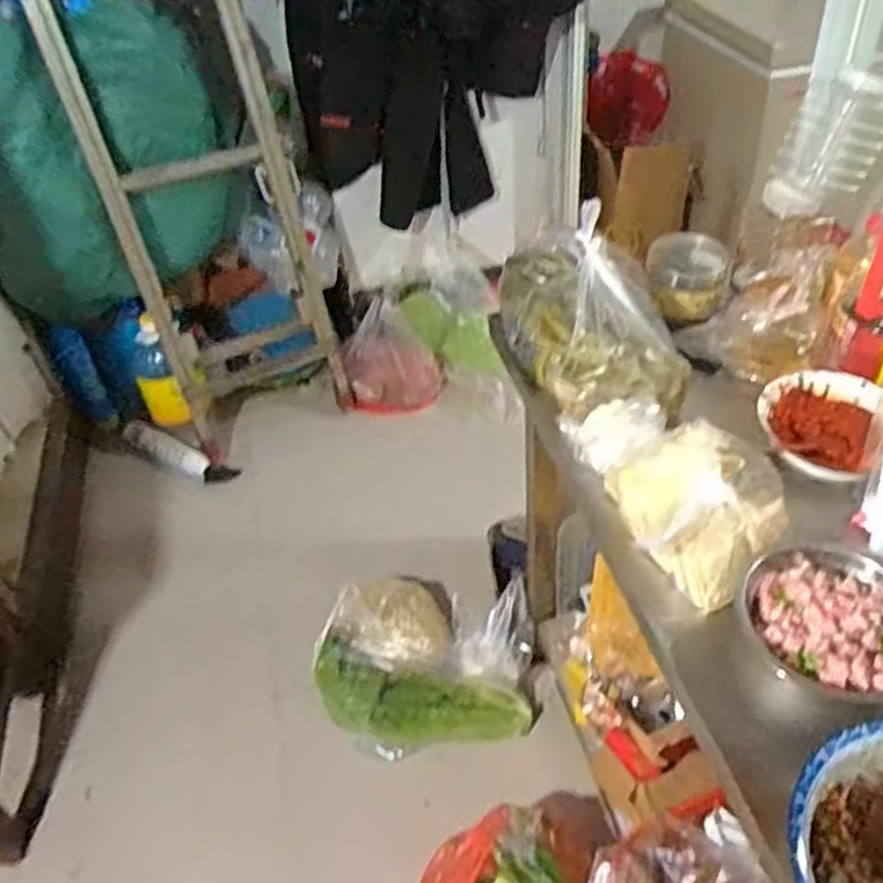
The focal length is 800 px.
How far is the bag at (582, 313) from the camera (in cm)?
94.5
